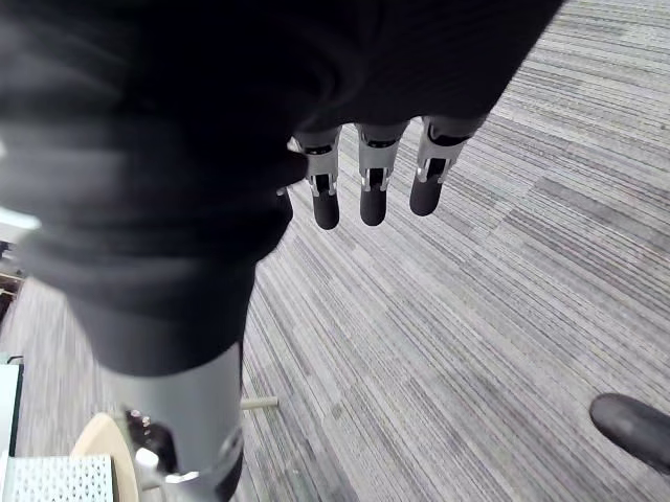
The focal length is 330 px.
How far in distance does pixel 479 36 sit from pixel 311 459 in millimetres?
820

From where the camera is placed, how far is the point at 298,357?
2.758 ft

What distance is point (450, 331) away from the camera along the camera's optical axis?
0.631 m

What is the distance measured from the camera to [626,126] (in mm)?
564

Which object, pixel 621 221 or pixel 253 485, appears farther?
pixel 253 485

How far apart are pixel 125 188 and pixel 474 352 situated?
2.116 feet

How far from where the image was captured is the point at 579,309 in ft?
1.725

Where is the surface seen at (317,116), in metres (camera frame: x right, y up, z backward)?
(0.000, 0.035, -0.077)

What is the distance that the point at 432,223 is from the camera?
73.1 cm

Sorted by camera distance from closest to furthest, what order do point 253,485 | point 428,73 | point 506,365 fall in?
point 428,73
point 506,365
point 253,485

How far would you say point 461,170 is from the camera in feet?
2.393

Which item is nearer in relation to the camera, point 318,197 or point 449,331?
point 318,197

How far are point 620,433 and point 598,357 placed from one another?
0.342ft

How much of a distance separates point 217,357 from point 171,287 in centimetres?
2.3

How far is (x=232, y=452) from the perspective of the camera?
92 mm

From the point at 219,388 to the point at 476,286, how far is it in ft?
2.098

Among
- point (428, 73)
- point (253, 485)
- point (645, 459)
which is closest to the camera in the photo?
point (428, 73)

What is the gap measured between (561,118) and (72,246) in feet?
2.700

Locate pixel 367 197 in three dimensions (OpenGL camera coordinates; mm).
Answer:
(26, 37, -176)

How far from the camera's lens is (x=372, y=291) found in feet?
2.519

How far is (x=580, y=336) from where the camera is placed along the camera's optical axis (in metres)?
0.514

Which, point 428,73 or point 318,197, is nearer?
point 428,73

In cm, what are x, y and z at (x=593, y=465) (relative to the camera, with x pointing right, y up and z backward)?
(38.1, -27.8, -45.6)
